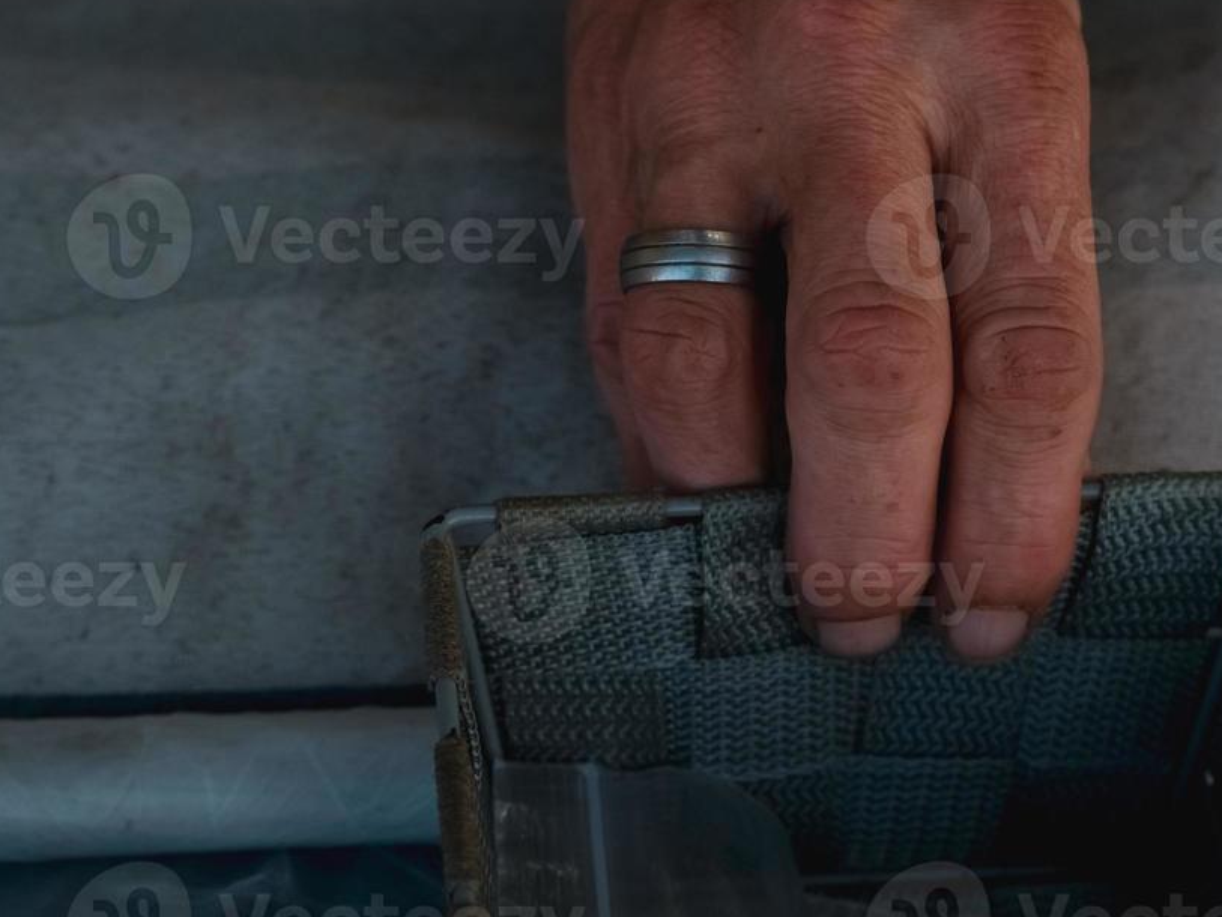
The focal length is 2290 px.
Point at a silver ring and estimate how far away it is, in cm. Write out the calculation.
Location: (687, 257)
Edges: (617, 262), (761, 254)
Apparent size = √((761 - 617)² + (262 - 254)²) = 144 px
Physical size ≈ 2.1 cm
Distance = focal length · physical size / apparent size = 2290 · 2.1 / 144 = 33.4 cm
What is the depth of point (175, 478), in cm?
39.3
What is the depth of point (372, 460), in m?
0.397
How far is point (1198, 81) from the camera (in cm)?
42.8
